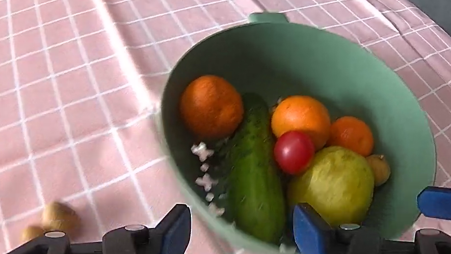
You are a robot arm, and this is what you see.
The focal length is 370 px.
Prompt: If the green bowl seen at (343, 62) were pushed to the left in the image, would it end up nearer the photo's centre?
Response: yes

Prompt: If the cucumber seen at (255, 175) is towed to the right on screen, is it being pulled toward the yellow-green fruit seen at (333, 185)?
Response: yes

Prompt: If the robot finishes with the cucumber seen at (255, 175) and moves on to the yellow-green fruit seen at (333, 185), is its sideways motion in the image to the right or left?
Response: right

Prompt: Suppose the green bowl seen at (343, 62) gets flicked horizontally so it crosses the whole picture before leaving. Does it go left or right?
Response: left

